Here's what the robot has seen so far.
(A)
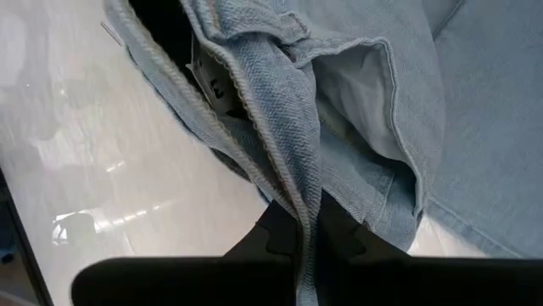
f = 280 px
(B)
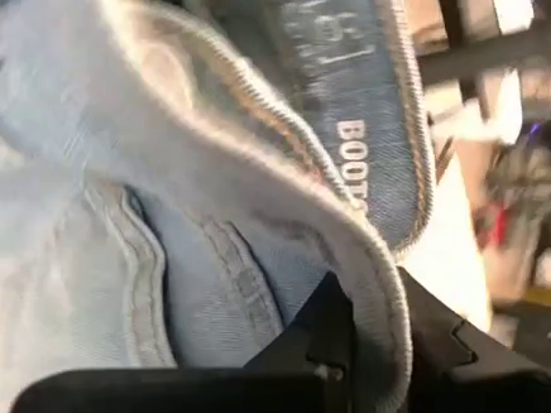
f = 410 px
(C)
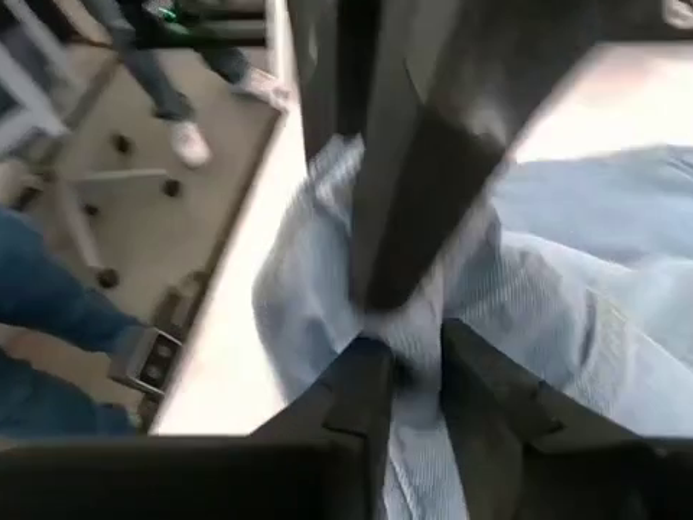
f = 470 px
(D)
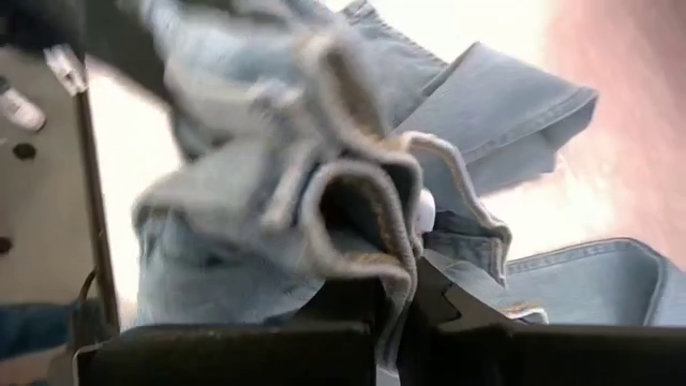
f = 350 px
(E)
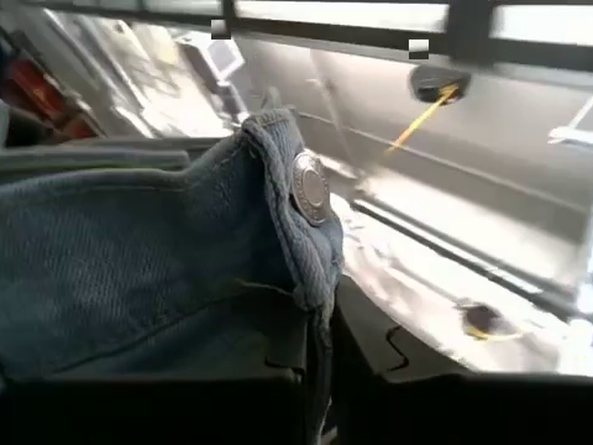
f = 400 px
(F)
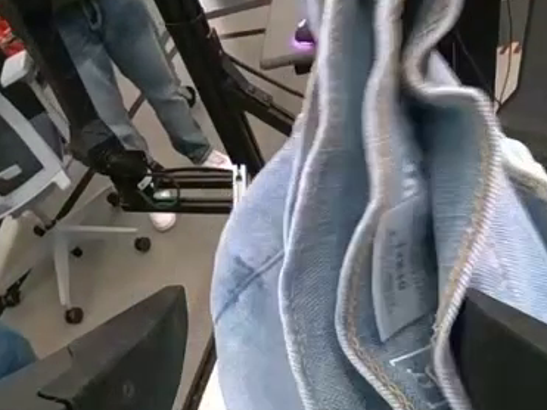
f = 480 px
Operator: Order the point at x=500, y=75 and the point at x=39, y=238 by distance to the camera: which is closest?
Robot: The point at x=500, y=75.
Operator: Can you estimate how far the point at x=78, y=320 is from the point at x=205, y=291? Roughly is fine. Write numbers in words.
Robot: Twenty-one inches.
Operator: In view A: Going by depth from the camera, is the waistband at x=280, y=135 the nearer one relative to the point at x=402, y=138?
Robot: Yes.
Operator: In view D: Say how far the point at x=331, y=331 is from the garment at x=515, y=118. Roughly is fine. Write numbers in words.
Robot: Twelve inches.
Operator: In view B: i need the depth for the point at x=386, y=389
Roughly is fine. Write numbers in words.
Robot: Three inches.
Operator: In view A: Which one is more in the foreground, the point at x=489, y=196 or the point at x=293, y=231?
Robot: The point at x=293, y=231.
